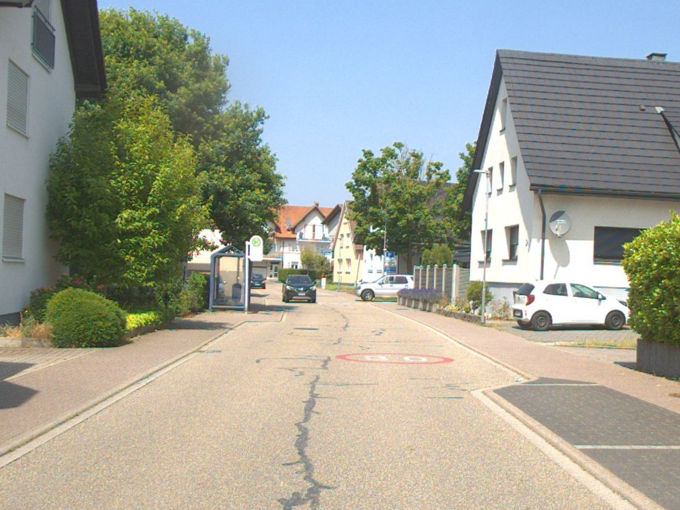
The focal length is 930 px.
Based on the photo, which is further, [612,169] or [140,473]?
[612,169]

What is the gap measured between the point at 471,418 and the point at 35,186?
15.3 metres

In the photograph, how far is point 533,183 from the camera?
99.6 feet

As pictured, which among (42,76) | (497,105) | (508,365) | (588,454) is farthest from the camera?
(497,105)

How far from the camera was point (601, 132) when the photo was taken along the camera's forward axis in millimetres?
32923

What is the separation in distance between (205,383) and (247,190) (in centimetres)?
2521

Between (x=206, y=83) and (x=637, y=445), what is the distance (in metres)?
31.3

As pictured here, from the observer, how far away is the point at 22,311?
70.8 ft

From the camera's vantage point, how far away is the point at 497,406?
1158 centimetres

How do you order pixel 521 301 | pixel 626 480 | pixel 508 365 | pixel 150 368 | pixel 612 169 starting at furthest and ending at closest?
pixel 612 169 → pixel 521 301 → pixel 508 365 → pixel 150 368 → pixel 626 480

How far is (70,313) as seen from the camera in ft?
61.3

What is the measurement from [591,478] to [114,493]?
3726 mm

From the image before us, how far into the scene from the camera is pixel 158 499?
664 centimetres

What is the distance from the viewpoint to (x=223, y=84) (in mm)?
40410

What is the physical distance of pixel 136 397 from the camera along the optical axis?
1199cm

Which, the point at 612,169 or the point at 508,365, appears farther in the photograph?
the point at 612,169

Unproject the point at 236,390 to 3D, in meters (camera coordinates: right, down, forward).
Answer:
(-1.44, 1.80, 12.93)

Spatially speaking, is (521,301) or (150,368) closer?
(150,368)

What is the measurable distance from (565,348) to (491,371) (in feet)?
19.3

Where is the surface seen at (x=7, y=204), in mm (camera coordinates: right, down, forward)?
(-7143, -1042, 20229)

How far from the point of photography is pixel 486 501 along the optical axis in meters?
6.60

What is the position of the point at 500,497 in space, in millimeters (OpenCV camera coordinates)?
(1168, 1684, 6679)

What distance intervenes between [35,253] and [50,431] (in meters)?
14.3
